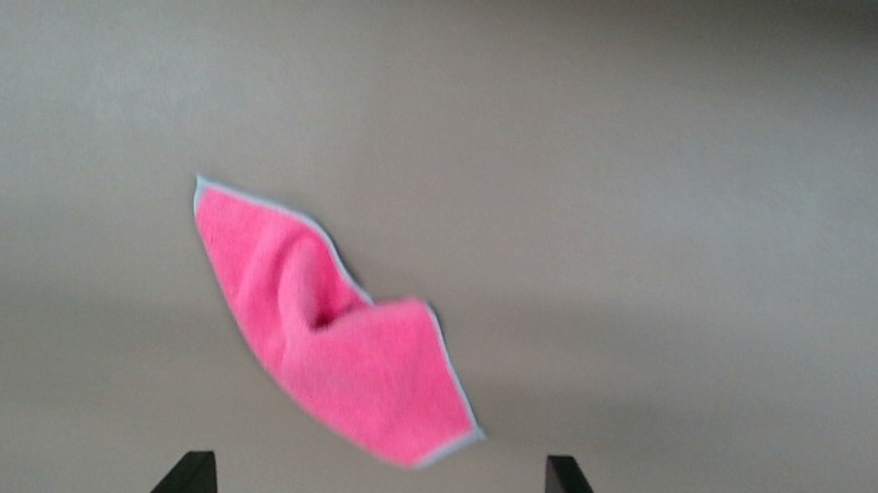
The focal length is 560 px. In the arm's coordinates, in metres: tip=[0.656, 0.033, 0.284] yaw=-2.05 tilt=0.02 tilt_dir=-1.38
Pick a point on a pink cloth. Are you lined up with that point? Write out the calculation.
Pink cloth: at (366, 366)
Where the gripper would land: (399, 305)
Error right in the image: about -0.027 m
Error up in the image: about -0.046 m
Image right, in the arm's axes = (cos(yaw), sin(yaw)) = (cos(-2.05), sin(-2.05)) = (-0.461, -0.887)
Image up, in the arm's axes = (-sin(yaw), cos(yaw)) = (0.887, -0.461)
Move = error right * image right + error up * image up = -0.027 * (-0.461, -0.887) + (-0.046) * (0.887, -0.461) = (-0.028, 0.045) m
New position = tip + move = (0.656, 0.033) + (-0.028, 0.045) = (0.628, 0.078) m
Distance to move = sqrt((-0.028)^2 + 0.045^2) = 0.053 m
Lined up (within 0.02 m)? 0.053 >= 0.02, so no
